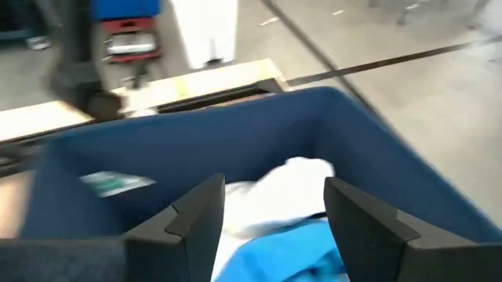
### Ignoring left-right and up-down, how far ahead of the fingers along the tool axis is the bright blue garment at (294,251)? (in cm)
4.9

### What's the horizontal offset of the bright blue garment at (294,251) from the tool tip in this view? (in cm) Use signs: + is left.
-2.1

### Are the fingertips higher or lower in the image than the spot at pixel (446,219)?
higher

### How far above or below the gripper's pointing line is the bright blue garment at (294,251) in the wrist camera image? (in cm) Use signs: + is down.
8.3

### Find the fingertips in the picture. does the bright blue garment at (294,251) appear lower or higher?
lower

